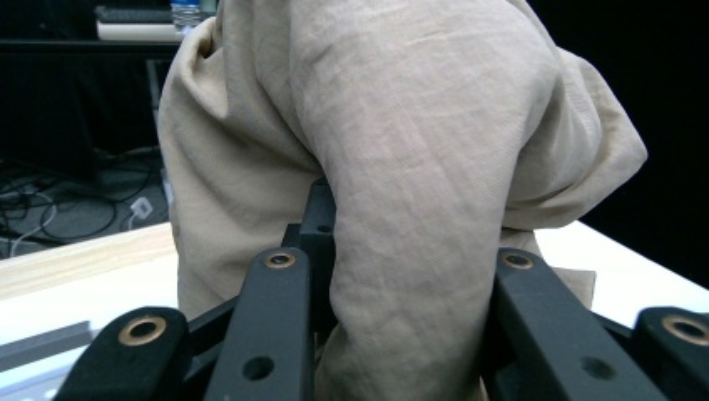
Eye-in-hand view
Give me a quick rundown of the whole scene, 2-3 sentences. A black gripper is around a bunched-up piece of beige fabric above a white work surface. Behind it on the left there's a dark shelf or desk with a bottle on it and loose cables on the floor. The right side of the background is mostly black.
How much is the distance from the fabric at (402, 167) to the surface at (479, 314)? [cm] 3.1 cm
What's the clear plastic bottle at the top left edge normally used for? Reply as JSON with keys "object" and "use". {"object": "plastic bottle", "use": "holding drinks such as water"}
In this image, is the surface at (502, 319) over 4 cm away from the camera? yes
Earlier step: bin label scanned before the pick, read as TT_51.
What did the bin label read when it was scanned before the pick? The bin label read TT_51.
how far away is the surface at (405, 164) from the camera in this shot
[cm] The surface at (405, 164) sits about 6.6 cm away.
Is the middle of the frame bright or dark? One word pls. Bright
